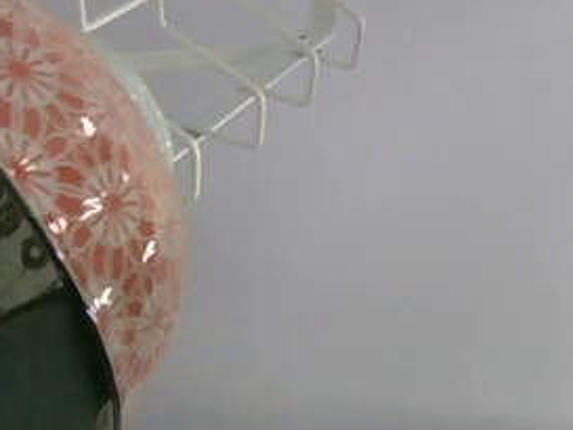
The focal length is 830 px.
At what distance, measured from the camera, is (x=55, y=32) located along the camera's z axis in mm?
150

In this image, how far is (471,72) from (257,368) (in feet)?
0.988

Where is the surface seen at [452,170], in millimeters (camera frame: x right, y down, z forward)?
(129, -34, 626)

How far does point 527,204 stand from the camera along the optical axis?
64.7 centimetres

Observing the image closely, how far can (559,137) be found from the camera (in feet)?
2.035

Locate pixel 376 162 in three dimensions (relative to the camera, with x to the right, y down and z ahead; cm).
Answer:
(6.9, -4.0, 61.8)

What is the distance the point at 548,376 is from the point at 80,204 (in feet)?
2.223

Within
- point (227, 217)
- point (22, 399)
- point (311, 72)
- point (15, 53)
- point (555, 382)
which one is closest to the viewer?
point (22, 399)

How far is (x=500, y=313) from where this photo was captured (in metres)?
0.696

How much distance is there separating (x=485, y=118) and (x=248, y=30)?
188mm

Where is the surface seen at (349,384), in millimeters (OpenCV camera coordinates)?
(56, 147, 719)

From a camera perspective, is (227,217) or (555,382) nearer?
(227,217)

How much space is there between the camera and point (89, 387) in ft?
0.464

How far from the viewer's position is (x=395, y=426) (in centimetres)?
74.8

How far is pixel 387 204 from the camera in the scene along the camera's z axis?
2.085ft

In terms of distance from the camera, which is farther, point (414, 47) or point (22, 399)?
point (414, 47)

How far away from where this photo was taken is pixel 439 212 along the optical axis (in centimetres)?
64.3

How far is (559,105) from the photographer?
607 mm

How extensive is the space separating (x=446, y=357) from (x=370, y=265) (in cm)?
12.3

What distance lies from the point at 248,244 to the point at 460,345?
212 mm

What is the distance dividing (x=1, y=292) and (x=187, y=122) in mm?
375

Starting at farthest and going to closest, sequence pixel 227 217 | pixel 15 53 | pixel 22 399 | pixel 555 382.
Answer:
pixel 555 382 > pixel 227 217 > pixel 15 53 > pixel 22 399

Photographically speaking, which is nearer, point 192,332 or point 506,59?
point 506,59
